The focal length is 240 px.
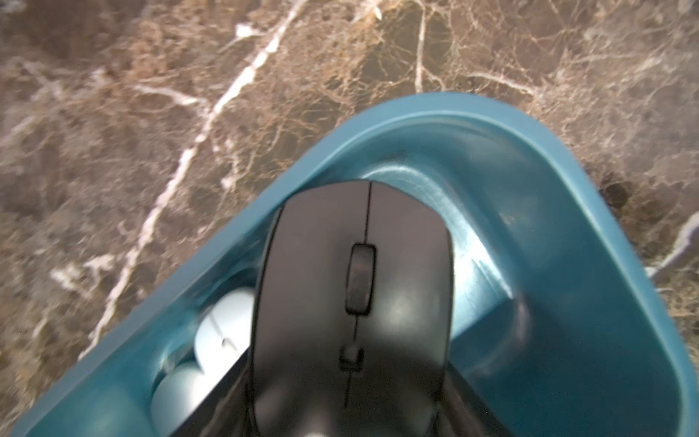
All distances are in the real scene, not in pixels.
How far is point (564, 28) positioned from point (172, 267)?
232mm

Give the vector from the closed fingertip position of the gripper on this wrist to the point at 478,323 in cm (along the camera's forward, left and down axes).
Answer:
(4.3, -7.7, 0.5)

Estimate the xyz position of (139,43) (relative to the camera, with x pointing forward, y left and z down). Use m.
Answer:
(0.122, 0.101, -0.082)

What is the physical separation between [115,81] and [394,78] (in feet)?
0.468

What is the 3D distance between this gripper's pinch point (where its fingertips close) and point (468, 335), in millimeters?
86

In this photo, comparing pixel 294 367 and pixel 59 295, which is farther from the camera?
pixel 59 295

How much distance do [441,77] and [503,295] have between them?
112 millimetres

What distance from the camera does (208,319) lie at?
0.431 feet

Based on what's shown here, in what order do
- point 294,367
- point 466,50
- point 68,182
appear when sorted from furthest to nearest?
point 68,182 > point 466,50 > point 294,367

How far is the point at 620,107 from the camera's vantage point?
0.117 m

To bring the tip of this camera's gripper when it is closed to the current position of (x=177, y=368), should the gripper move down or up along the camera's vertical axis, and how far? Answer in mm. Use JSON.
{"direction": "down", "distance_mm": 34}

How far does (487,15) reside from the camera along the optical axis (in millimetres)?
113

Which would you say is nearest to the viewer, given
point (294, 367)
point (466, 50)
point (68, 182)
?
point (294, 367)

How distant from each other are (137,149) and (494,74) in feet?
0.613

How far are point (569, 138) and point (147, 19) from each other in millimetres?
216

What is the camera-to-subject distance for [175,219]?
0.139m

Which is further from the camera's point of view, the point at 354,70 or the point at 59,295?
the point at 59,295

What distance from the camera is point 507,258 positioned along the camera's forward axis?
0.123 meters

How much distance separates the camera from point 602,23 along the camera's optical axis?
0.365 feet

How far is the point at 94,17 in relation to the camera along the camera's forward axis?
12.1 centimetres

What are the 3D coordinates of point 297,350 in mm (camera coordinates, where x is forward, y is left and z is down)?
(67, 12, 34)

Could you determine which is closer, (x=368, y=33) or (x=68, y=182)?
(x=368, y=33)

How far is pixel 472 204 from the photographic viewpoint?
0.399ft

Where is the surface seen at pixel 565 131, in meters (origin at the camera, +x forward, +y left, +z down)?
(0.120, -0.111, -0.040)

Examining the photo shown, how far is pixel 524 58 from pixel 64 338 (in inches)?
12.03

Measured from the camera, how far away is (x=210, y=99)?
0.126 metres

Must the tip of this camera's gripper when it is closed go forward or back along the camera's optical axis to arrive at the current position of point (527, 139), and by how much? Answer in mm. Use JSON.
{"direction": "back", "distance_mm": 28}
